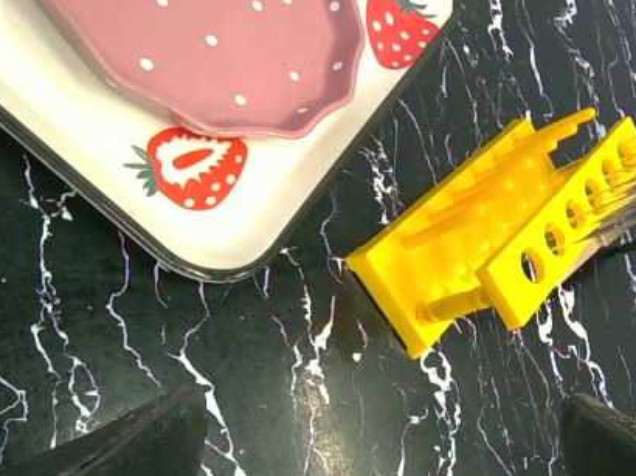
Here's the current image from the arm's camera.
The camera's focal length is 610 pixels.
The lateral offset of the glossy strawberry plate at (140, 141) from the gripper fingertips is 12.7 centimeters to the left.
Ignoring sideways offset, the glossy strawberry plate at (140, 141) is ahead of the fingertips along the gripper's axis by 18.5 centimeters.
